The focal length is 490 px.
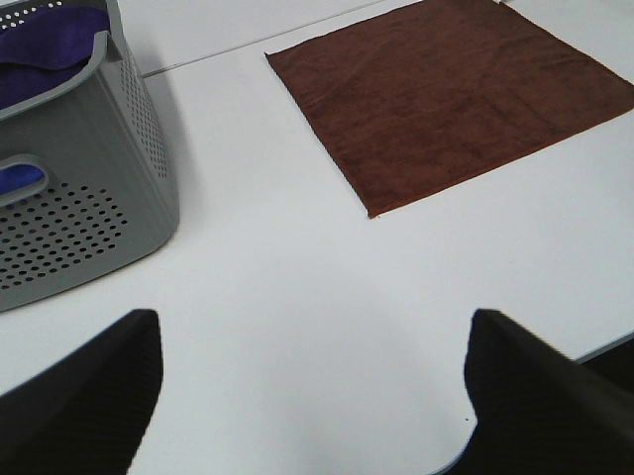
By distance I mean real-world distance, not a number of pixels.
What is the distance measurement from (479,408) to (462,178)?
1.291ft

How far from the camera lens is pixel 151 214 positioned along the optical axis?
438 mm

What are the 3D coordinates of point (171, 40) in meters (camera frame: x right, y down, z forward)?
(-0.215, -0.264, 0.738)

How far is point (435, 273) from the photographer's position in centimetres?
41.9

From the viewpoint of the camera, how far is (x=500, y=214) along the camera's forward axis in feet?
1.48

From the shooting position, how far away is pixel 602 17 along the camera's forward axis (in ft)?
2.07

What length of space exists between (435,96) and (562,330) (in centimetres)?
30.2

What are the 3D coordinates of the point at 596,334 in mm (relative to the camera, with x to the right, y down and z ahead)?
(210, 89, 367)

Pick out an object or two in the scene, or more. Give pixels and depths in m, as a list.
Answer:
- purple cloth (45, 50): 0.508 m

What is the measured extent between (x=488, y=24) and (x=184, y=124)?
1.369ft

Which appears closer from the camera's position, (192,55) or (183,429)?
(183,429)

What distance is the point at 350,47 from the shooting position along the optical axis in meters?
0.66

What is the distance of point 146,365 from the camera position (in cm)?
10.9

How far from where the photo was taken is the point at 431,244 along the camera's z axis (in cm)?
43.9

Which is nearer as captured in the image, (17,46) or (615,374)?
(615,374)

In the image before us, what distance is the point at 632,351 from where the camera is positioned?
1.190 ft

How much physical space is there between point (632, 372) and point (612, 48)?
40.9 centimetres

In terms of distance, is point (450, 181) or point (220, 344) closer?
point (220, 344)
